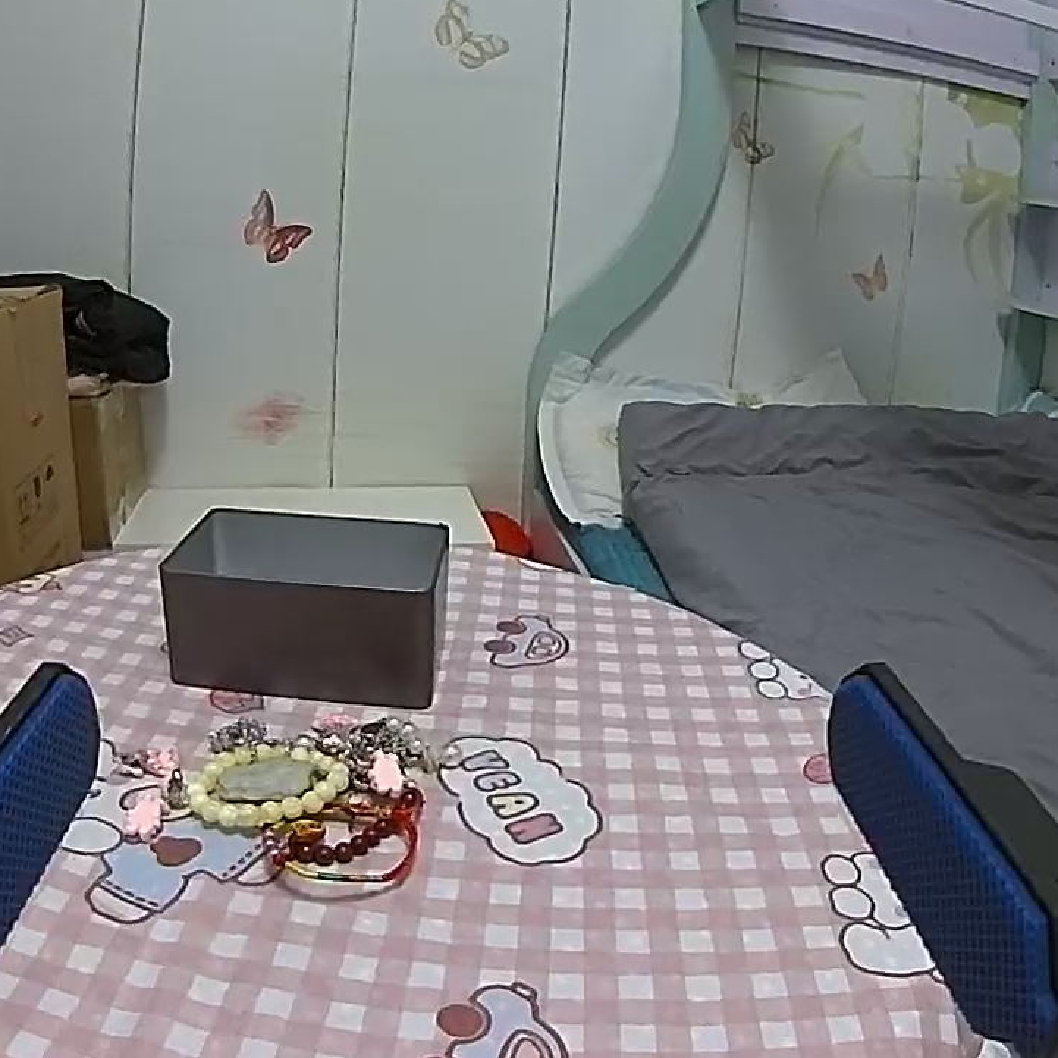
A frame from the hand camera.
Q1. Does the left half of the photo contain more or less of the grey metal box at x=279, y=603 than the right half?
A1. More.

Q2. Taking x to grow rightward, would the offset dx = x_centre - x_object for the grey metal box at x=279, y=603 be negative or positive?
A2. Positive.

